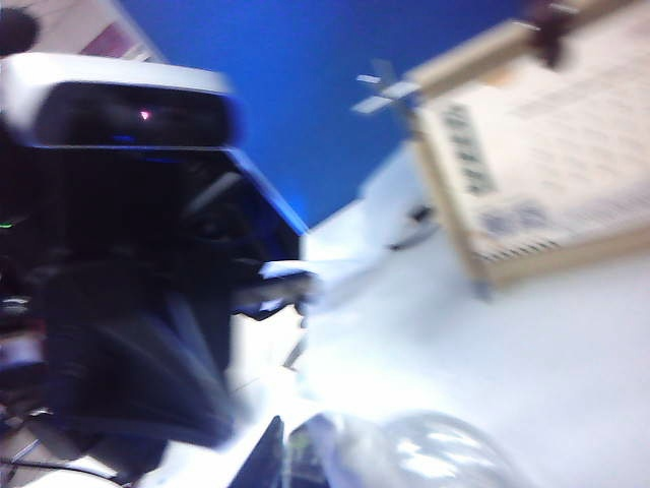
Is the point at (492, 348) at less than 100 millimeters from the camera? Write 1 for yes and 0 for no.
0

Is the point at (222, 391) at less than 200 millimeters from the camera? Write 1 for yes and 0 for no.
1

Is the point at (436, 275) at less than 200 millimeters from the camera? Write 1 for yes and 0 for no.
0

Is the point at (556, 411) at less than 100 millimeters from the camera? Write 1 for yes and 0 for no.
0

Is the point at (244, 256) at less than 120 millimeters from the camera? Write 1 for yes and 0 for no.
0

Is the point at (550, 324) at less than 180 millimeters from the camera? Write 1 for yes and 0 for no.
0

